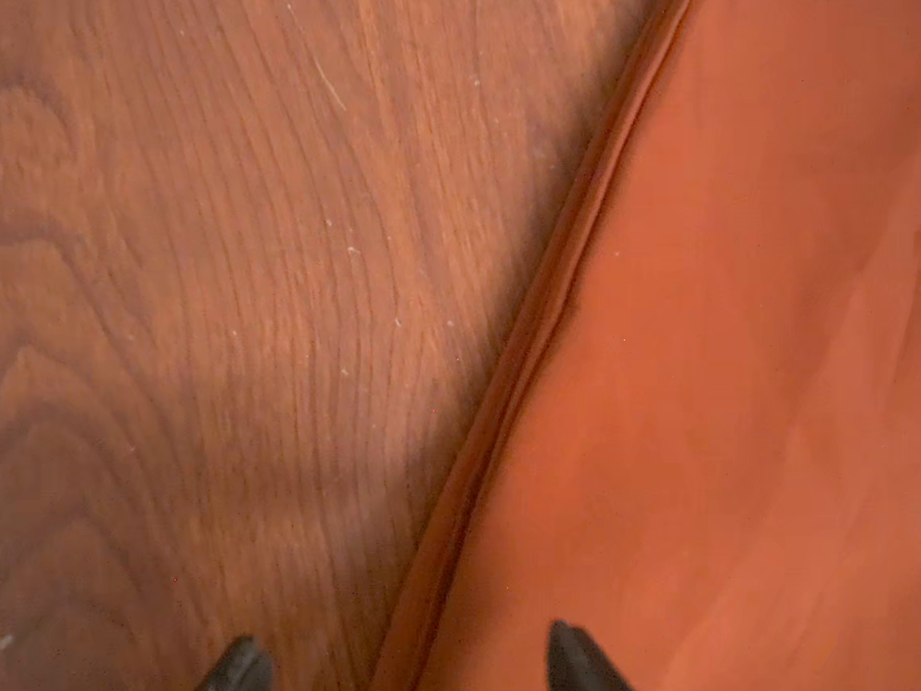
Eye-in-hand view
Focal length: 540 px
(1) How much left-right adjustment before the fingers are lined up with the plain rust-orange cloth skirt in mm?
Solution: right by 100 millimetres
(2) The plain rust-orange cloth skirt — how far ahead of the fingertips along the approach axis in mm?
Solution: 57 millimetres
